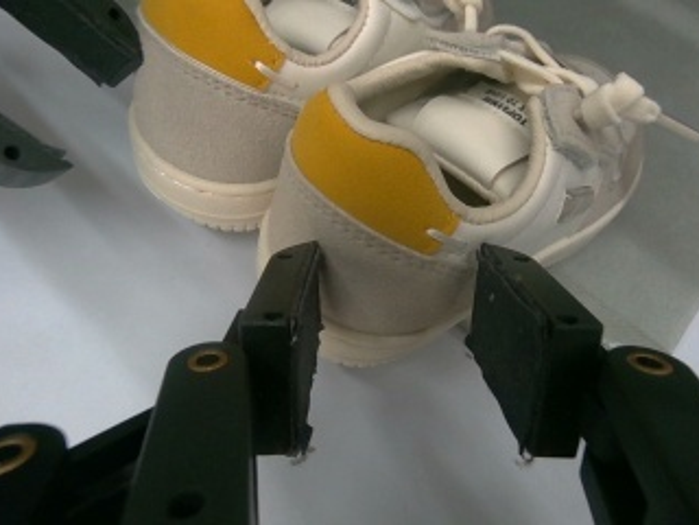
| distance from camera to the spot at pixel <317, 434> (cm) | 14.1 |
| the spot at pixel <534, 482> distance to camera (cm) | 14.0 |
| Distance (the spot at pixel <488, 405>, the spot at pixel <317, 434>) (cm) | 5.4 |
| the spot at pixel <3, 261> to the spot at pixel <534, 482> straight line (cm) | 18.1 |
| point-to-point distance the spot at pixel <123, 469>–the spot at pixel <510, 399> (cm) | 6.2 |
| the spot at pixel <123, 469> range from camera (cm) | 6.2 |
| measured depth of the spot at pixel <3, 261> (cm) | 15.5 |
